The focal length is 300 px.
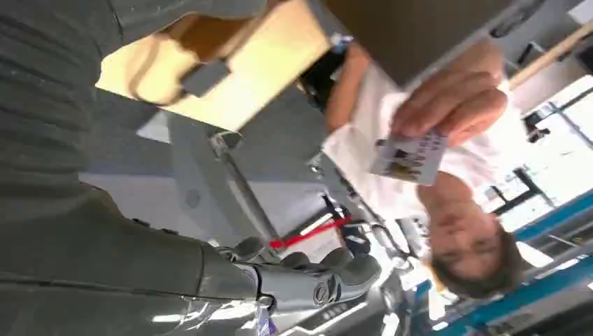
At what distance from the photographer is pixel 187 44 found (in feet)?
0.855

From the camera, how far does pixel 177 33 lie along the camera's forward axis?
0.259 meters

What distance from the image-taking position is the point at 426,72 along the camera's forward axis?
0.233 metres

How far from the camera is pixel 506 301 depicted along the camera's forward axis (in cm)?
309.8

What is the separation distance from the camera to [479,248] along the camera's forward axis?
619mm

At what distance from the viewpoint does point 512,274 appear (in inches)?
23.31
